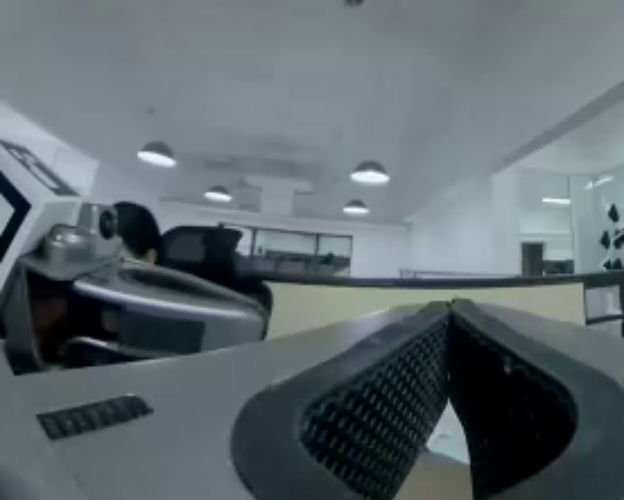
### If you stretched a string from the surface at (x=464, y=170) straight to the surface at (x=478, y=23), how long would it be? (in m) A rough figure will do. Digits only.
1.9

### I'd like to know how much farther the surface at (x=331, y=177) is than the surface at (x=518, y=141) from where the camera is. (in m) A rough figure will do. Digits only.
4.2

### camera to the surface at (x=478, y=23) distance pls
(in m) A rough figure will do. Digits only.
2.6

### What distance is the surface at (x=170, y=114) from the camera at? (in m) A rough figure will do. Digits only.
5.4

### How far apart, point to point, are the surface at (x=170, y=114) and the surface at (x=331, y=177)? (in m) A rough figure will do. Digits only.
3.1

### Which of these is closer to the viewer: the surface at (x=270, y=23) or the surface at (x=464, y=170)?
surface at (x=270, y=23)

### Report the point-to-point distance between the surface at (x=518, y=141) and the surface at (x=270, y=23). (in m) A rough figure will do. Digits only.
2.9

